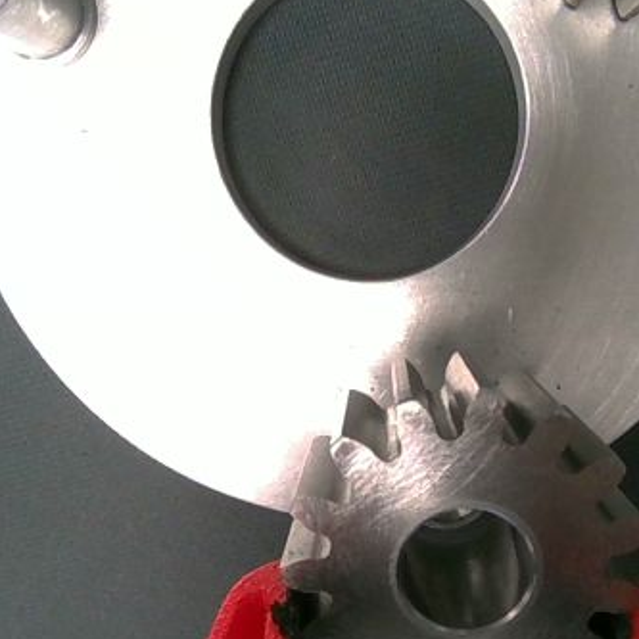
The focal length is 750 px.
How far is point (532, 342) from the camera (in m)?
0.121
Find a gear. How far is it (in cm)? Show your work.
Pixel: (469, 588)
Edge pixels: (295, 498), (634, 598)
Size in pixels = sqrt((634 - 295)**2 + (598 - 498)**2) = 353 px
Real size ~ 4.0 cm
Depth = focal length * real size / size in pixels = 750 * 4.0 / 353 = 8.5 cm
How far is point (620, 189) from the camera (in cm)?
11.4
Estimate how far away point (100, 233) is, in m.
0.118
